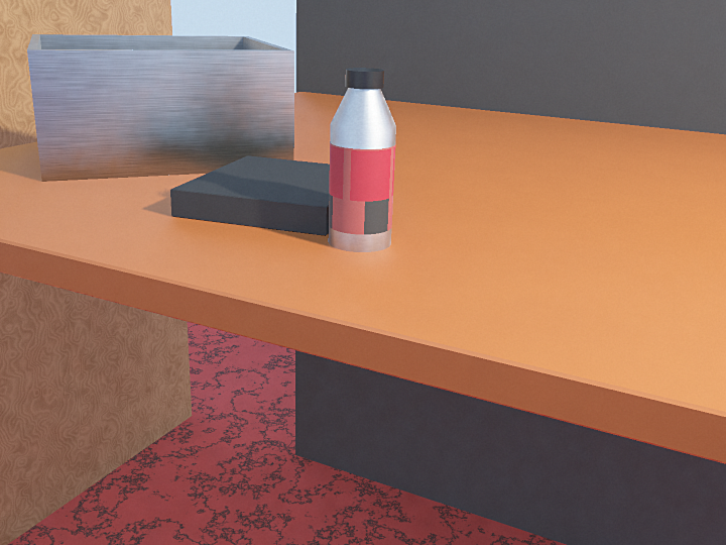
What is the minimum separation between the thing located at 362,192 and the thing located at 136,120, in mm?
about 250 millimetres
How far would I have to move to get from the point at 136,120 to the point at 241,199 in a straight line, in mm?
about 219 millimetres
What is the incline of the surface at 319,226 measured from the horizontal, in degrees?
about 90 deg
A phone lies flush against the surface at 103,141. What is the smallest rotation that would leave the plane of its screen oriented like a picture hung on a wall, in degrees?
about 0 deg
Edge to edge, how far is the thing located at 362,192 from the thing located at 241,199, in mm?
about 6 millimetres
